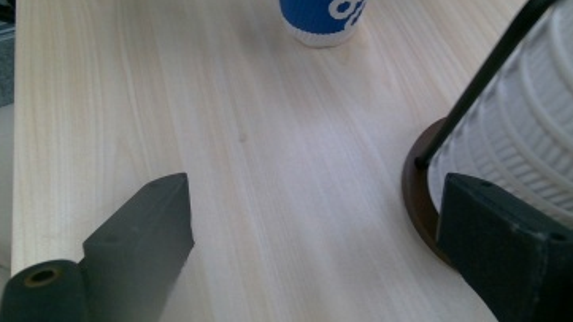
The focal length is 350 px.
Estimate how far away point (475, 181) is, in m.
0.089
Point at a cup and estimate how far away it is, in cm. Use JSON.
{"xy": [321, 3], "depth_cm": 21.7}
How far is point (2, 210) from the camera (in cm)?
28.6
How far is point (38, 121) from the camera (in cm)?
23.7
